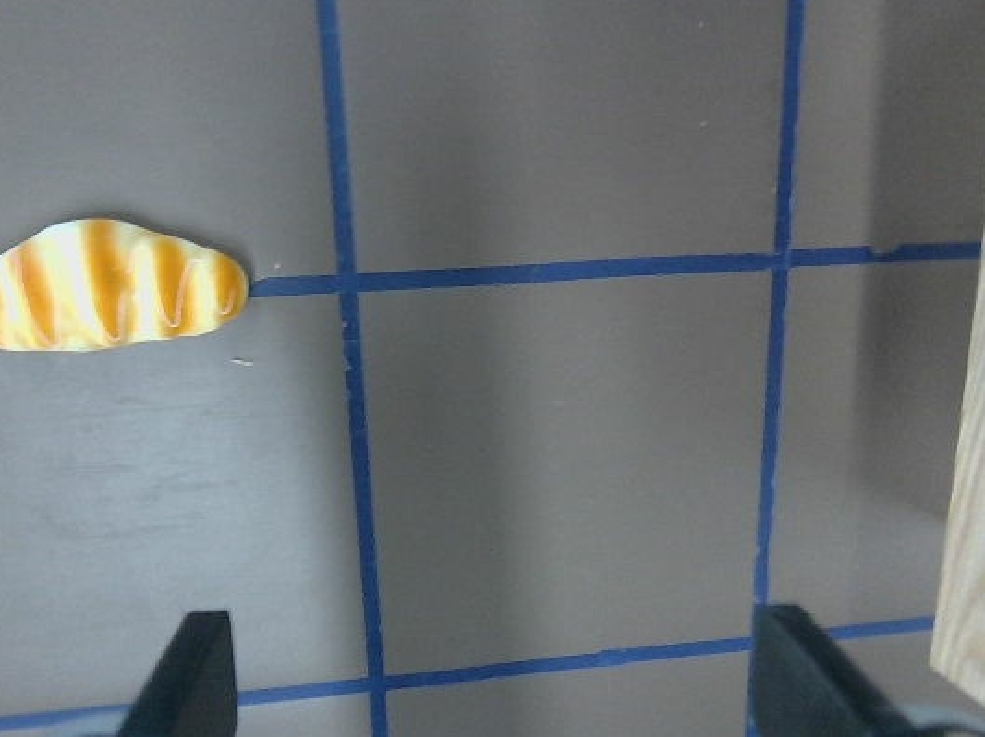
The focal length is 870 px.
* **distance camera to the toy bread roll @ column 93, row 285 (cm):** 41.9
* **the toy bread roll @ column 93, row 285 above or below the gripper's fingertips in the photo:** above
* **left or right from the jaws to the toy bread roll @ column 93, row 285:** left
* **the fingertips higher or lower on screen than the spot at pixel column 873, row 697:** higher
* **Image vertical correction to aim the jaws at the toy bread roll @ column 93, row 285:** up
